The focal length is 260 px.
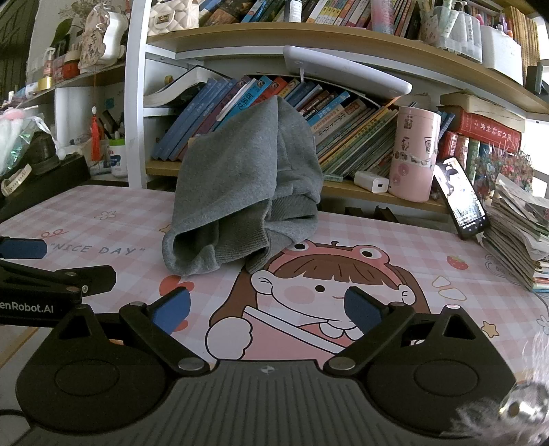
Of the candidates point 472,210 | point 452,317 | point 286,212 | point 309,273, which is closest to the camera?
point 452,317

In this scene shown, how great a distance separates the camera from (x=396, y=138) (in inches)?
15.20

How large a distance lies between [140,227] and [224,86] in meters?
0.33

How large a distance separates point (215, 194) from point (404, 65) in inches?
18.43

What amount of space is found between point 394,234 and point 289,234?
190 millimetres

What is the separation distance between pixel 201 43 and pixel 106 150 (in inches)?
15.02

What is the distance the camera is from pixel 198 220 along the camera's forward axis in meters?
0.23

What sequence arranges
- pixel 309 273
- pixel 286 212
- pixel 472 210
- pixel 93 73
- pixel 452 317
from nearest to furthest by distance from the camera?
pixel 452 317, pixel 309 273, pixel 286 212, pixel 472 210, pixel 93 73

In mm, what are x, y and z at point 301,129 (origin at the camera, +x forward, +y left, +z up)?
(381, -55, 156)

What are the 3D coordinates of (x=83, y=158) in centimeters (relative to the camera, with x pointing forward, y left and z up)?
(53.9, 49.1, 18.6)

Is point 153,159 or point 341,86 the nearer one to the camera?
point 341,86

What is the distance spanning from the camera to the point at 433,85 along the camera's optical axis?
1.472 feet

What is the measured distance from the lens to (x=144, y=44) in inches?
14.67

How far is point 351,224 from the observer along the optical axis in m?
0.38

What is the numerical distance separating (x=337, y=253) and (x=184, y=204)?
19.7 cm

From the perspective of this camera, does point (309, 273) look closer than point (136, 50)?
Yes

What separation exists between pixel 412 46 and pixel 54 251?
618mm

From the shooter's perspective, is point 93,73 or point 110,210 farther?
point 93,73

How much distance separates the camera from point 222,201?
0.24 metres

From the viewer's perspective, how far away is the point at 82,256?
0.25 metres

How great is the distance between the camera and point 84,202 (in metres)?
0.41

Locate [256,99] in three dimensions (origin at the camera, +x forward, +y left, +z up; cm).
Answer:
(46.0, 2.0, 25.3)

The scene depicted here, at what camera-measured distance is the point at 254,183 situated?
25.9 cm
